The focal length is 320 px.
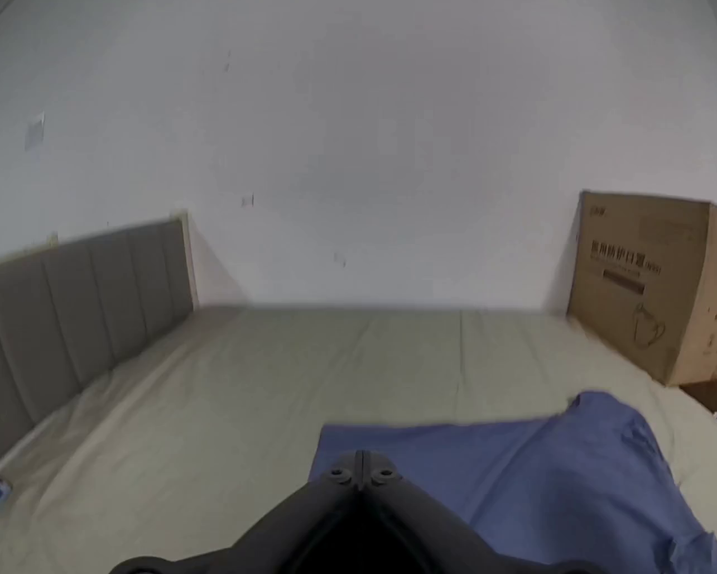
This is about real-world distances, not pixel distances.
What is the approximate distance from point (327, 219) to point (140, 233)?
62.9 cm

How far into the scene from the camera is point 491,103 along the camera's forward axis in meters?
0.946

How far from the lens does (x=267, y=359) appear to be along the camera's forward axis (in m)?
0.750

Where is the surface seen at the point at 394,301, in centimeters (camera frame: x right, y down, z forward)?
(13.4, 5.4, 116.1)

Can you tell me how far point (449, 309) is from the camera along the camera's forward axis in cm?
111.7

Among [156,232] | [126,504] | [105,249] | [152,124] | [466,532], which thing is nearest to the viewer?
[466,532]

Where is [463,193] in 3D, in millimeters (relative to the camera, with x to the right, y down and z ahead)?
(364, -332, 1044)

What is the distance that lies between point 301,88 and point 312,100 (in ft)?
0.210

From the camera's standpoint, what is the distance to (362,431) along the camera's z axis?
1.635ft

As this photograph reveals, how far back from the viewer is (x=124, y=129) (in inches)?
40.23

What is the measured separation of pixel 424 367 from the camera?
0.710 meters

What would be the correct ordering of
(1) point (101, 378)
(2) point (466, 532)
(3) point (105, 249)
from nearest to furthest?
(2) point (466, 532), (1) point (101, 378), (3) point (105, 249)

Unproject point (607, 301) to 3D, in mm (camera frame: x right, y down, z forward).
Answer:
(848, 28, 860)

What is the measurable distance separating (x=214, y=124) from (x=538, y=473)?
1375 mm

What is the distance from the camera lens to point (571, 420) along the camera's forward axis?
0.463m

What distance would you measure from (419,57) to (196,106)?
2.754 ft

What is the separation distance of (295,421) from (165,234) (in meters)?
0.828

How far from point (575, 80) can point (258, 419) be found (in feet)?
4.934

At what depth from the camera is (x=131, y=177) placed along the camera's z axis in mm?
1079

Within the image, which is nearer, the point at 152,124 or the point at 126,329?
the point at 126,329

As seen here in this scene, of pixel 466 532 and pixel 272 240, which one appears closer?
pixel 466 532

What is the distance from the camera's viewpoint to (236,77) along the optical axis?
97.2 centimetres

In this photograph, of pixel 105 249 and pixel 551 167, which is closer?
pixel 105 249
